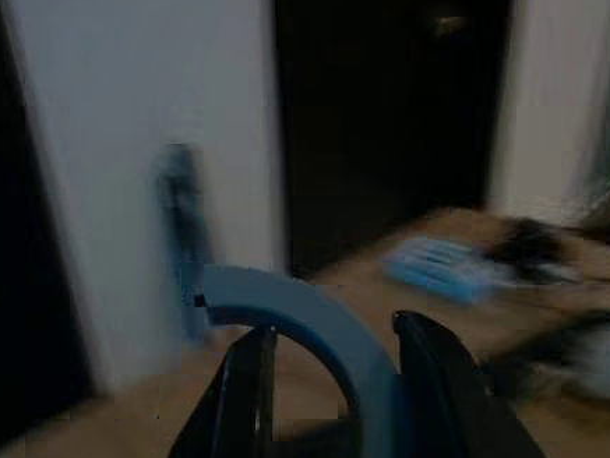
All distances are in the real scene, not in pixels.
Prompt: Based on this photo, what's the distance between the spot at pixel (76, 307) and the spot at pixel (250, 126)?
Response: 35.7 cm

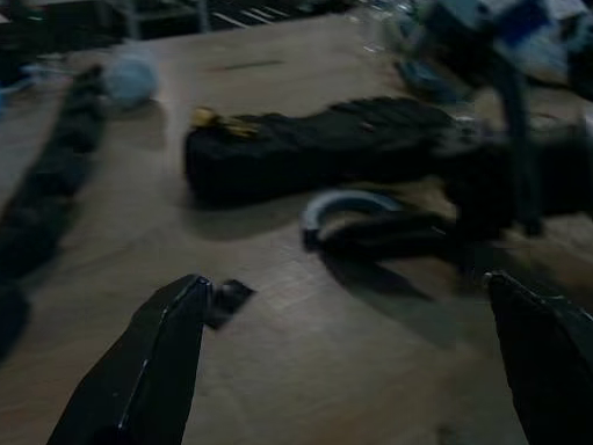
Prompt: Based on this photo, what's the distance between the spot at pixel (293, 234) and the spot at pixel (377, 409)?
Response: 12.1 cm

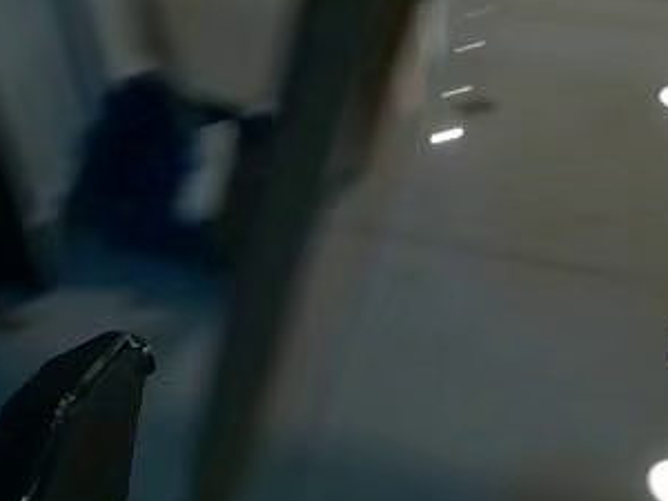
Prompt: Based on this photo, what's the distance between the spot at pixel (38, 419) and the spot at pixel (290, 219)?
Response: 44.5 cm

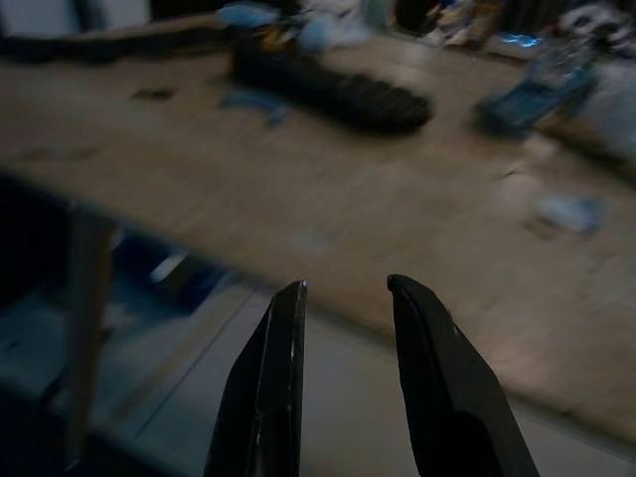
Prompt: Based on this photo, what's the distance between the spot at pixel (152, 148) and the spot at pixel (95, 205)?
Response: 7.3 cm

